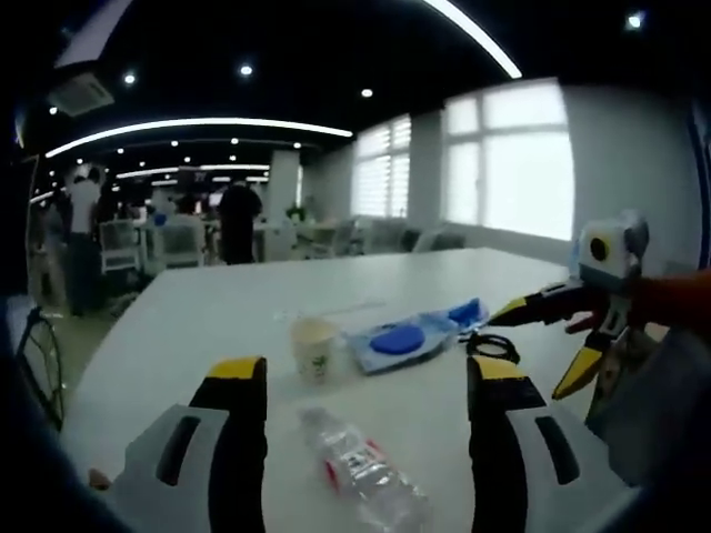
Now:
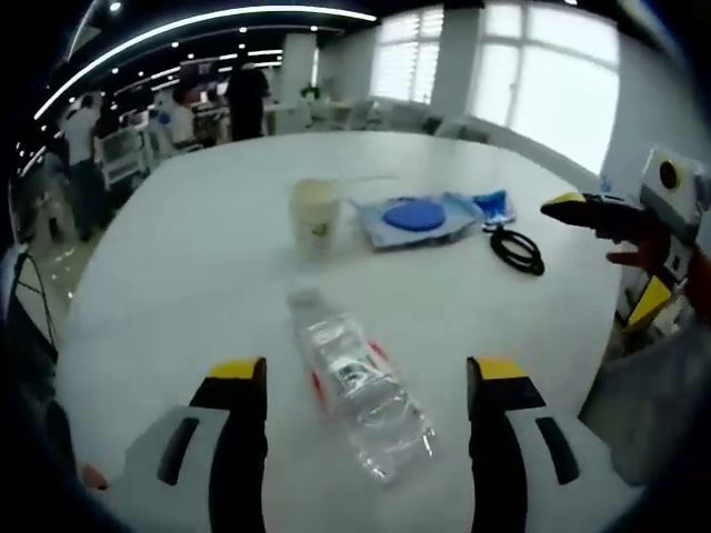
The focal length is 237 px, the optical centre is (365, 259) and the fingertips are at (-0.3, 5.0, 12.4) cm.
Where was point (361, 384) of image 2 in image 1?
[363, 469]
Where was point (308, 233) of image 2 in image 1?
[309, 365]
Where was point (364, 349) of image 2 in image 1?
[363, 445]
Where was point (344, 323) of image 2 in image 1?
[346, 429]
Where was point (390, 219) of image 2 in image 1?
[376, 345]
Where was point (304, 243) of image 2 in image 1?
[307, 373]
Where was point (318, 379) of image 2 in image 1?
[331, 467]
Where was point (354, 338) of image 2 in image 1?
[355, 438]
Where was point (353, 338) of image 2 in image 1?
[354, 439]
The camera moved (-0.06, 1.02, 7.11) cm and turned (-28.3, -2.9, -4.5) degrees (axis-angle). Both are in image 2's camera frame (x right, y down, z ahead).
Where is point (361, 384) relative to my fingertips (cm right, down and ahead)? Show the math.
Match in image 1: (363, 469)
Lens distortion: too large to triangulate
Estimated depth ≈ 12.4 cm
Right of the camera ≈ -0.2 cm
Down from the camera ≈ 7.3 cm
Offset = (right, down, depth) − fingertips = (-0.2, 7.3, 12.4) − (-0.3, 5.0, 12.4) = (0.1, 2.3, 0.0) cm
Between the fingers? no
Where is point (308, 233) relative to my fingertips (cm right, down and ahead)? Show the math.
Match in image 1: (309, 365)
Lens distortion: too large to triangulate
Estimated depth ≈ 26.0 cm
Right of the camera ≈ -6.4 cm
Down from the camera ≈ -2.9 cm
Offset = (right, down, depth) − fingertips = (-6.4, -2.9, 26.0) − (-0.3, 5.0, 12.4) = (-6.1, -7.9, 13.6) cm
Between the fingers? no
